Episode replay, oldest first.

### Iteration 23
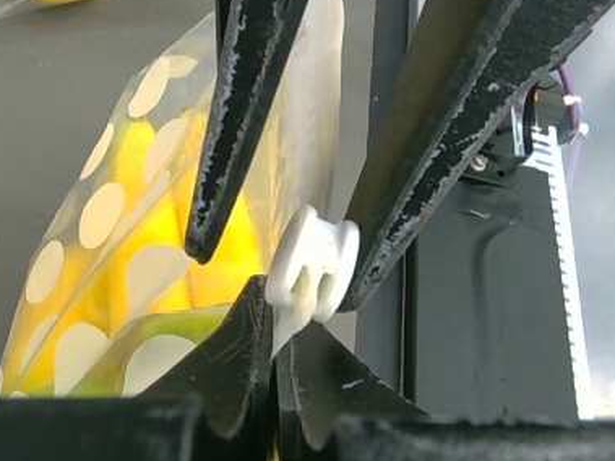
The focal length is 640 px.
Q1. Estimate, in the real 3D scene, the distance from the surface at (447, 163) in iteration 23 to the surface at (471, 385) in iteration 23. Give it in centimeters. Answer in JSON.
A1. {"estimate_cm": 35.2}


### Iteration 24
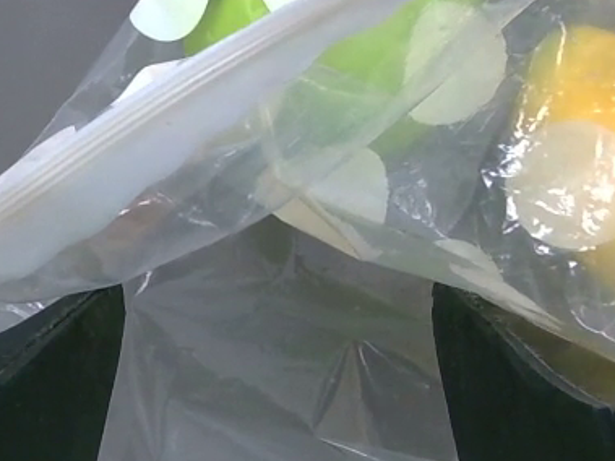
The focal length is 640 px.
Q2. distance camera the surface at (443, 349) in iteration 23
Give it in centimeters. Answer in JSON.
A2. {"estimate_cm": 42.0}

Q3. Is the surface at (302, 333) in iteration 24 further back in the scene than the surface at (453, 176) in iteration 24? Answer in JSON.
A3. {"estimate": true}

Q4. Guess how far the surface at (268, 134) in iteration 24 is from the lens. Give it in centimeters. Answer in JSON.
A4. {"estimate_cm": 12.6}

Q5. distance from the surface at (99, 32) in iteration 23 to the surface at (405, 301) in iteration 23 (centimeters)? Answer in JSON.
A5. {"estimate_cm": 29.1}

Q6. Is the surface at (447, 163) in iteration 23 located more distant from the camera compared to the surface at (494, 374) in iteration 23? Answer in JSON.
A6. {"estimate": false}

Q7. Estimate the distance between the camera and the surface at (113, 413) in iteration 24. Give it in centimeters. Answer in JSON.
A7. {"estimate_cm": 20.6}

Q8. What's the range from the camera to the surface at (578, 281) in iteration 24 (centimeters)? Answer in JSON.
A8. {"estimate_cm": 13.6}

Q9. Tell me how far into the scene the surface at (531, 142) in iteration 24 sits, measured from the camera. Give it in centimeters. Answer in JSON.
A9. {"estimate_cm": 13.7}

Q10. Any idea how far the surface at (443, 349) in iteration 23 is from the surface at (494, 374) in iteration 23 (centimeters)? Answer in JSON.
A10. {"estimate_cm": 3.6}

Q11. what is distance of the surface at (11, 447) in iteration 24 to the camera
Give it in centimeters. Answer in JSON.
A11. {"estimate_cm": 8.8}

